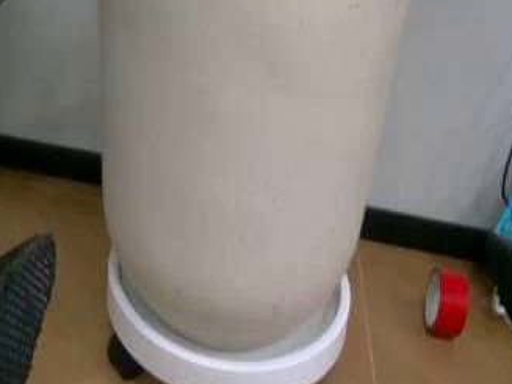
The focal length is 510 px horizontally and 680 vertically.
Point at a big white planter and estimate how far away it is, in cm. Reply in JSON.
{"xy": [246, 113], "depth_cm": 54.1}
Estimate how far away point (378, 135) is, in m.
0.650
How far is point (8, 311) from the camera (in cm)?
9.7
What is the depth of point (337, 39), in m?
0.528
